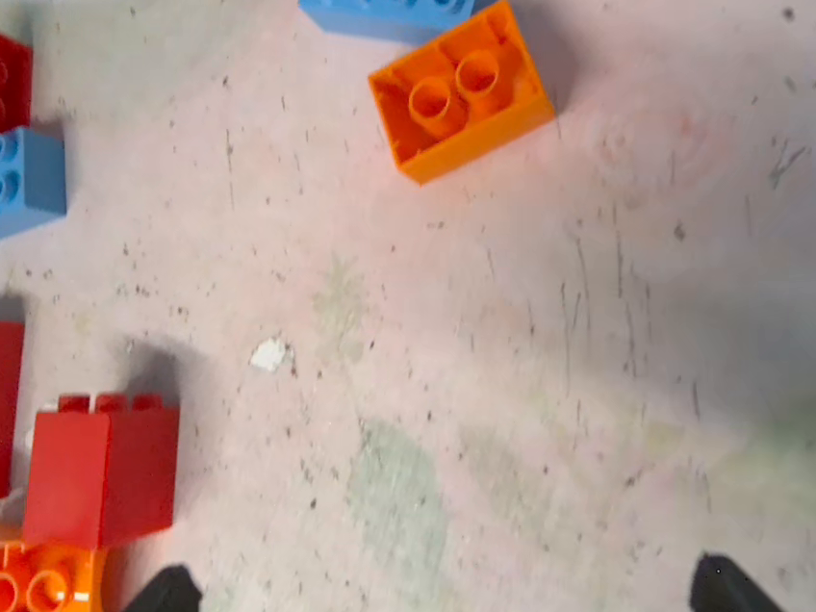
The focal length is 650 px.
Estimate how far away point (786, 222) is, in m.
0.179
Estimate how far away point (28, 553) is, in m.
0.222
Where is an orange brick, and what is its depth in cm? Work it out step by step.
Pixel: (461, 99)
Opposite edges: (385, 131), (531, 58)
Size in pixels = √((531 - 385)² + (131 - 58)²) = 163 px
Actual size ≈ 5.0 cm
Depth = focal length · actual size / size in pixels = 650 · 5.0 / 163 = 19.9 cm
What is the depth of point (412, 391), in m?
0.206
